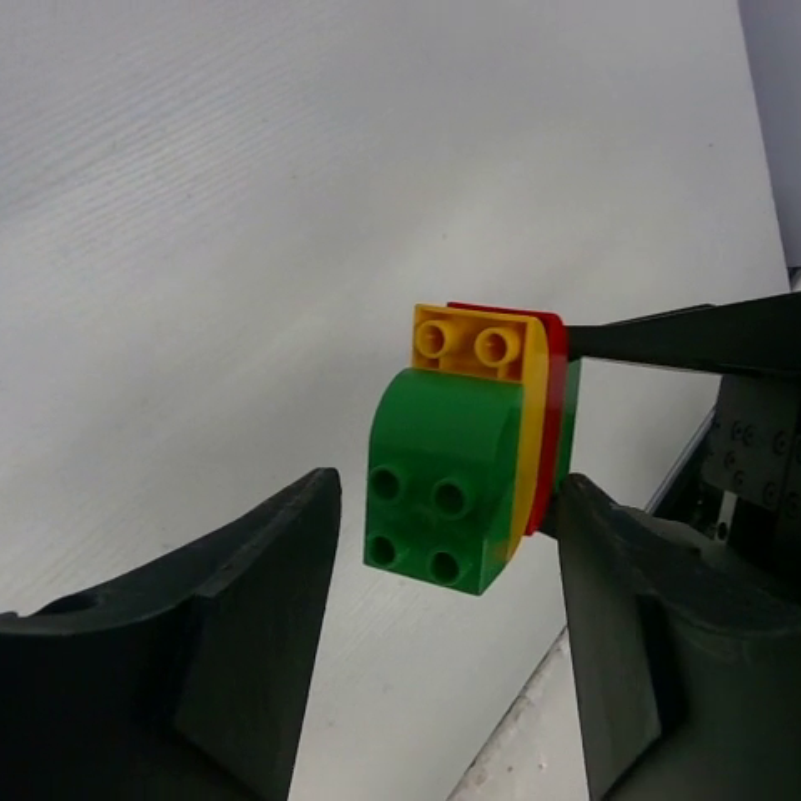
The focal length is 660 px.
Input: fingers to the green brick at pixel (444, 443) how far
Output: 1.0 cm.
